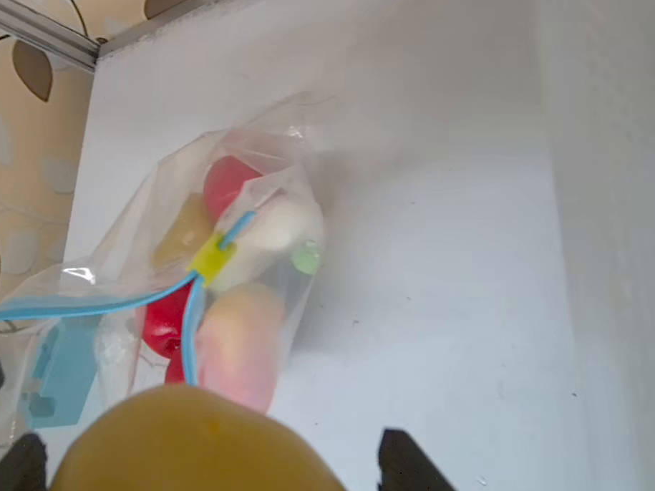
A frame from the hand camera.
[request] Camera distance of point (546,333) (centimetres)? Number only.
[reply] 30.3
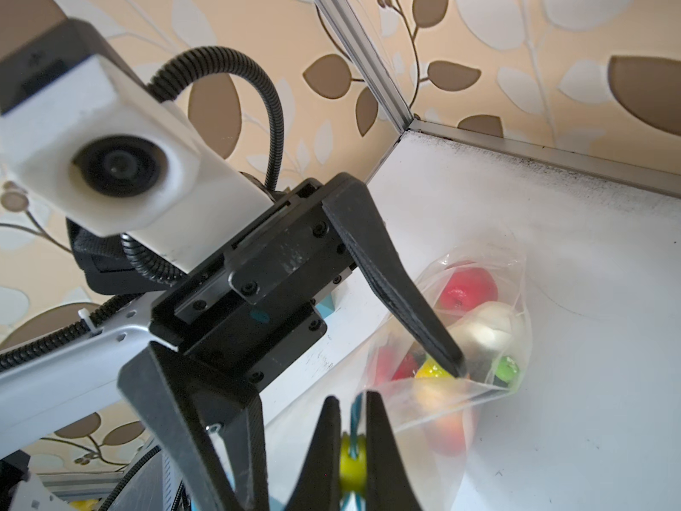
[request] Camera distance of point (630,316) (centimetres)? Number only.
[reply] 26.1
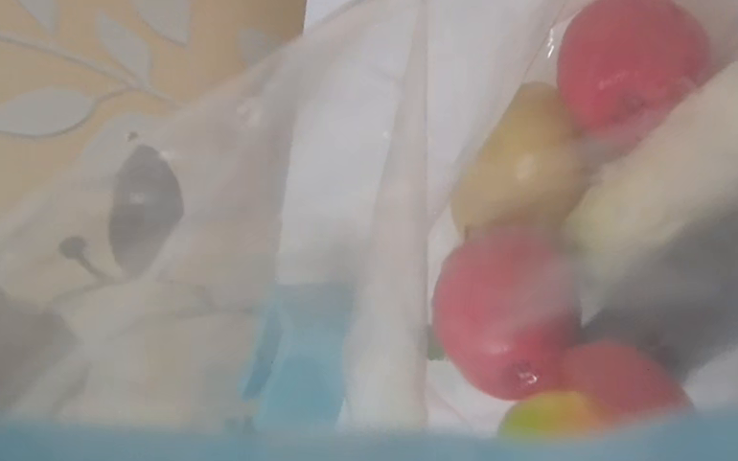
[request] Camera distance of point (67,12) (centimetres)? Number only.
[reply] 52.5
